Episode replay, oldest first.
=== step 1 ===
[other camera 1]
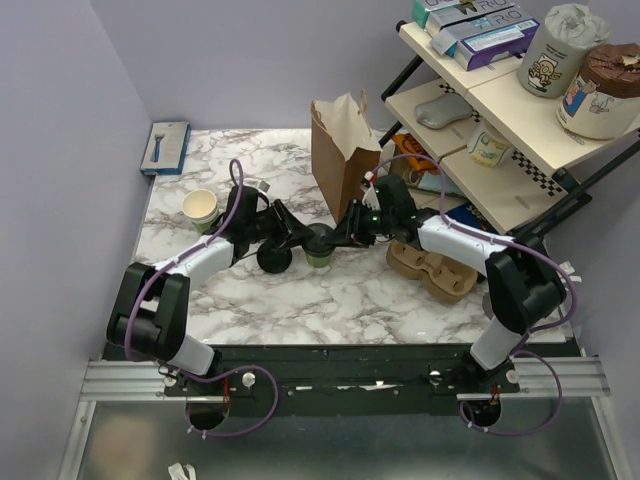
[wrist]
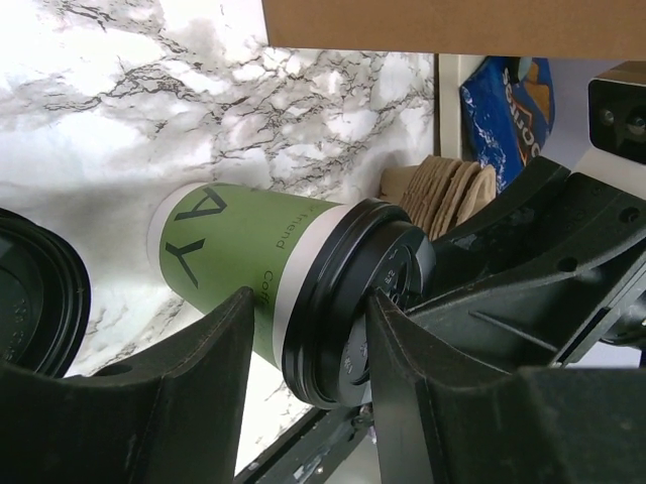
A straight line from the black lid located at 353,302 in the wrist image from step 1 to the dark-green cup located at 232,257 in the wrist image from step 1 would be 55 millimetres long.
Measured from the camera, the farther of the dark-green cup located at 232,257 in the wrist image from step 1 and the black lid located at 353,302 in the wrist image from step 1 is the dark-green cup.
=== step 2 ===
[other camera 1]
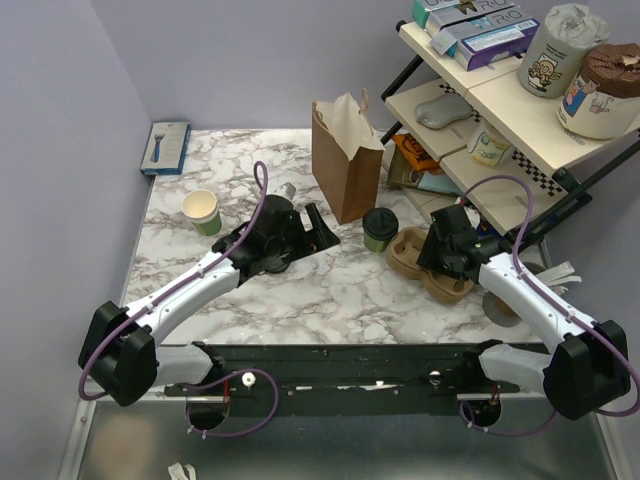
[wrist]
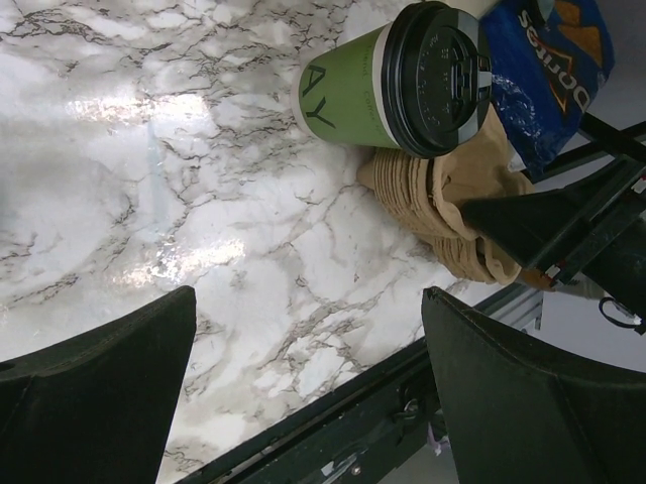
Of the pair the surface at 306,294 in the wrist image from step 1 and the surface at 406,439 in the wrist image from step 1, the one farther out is the surface at 306,294 in the wrist image from step 1.
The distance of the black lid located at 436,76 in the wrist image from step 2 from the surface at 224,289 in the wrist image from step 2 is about 203 millimetres.
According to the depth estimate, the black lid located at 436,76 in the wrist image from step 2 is 227 millimetres from the camera.
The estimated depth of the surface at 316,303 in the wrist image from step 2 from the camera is 361 millimetres.
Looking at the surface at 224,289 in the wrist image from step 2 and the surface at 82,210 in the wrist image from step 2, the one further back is the surface at 224,289 in the wrist image from step 2.
